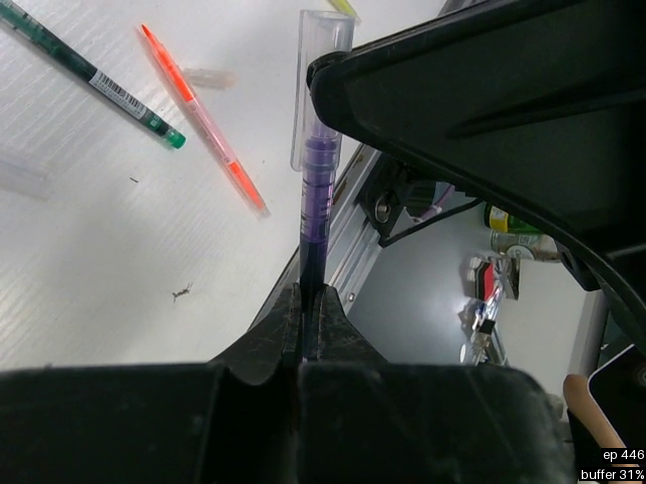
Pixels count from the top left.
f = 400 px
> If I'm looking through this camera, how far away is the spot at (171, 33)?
It's about 23.0 centimeters away.
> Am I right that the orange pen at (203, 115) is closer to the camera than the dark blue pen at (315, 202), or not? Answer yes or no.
No.
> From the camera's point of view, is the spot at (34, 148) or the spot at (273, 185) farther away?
The spot at (273, 185), it's more distant.
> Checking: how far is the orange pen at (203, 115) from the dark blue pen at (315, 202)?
Around 16.1 centimeters, point to point.
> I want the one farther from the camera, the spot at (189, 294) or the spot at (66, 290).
The spot at (189, 294) is deeper.
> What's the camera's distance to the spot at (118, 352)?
Around 23.5 centimeters.
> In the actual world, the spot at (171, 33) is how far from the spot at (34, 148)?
I get 10.1 centimeters.
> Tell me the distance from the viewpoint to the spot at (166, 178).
It's about 24.2 centimeters away.
